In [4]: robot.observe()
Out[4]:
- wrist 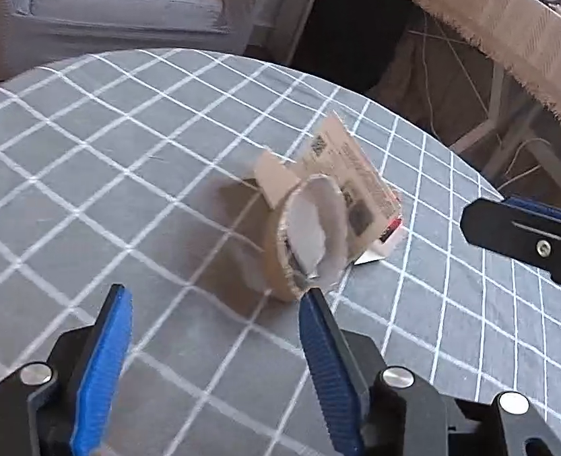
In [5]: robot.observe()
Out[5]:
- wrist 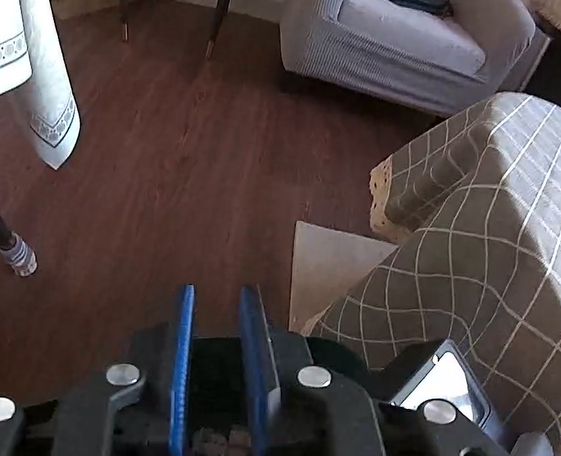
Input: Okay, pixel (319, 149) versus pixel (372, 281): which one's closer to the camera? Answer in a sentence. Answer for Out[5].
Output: Pixel (372, 281) is nearer the lens.
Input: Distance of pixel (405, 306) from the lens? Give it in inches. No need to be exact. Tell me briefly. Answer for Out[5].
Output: Roughly 14 inches from the viewpoint.
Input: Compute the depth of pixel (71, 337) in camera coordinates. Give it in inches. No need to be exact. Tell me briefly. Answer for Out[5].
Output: 24 inches.
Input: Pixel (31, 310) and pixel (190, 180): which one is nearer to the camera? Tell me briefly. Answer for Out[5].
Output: Pixel (31, 310), by the look of it.
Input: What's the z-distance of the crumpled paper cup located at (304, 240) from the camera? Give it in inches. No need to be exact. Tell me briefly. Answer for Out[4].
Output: 7 inches from the camera.
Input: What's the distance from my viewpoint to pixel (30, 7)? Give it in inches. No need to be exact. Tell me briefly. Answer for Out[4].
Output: About 28 inches.
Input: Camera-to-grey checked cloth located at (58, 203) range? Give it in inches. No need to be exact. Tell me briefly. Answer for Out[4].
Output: About 7 inches from the camera.
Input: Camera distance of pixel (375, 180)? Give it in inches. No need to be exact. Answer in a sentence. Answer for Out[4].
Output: It's roughly 8 inches from the lens.
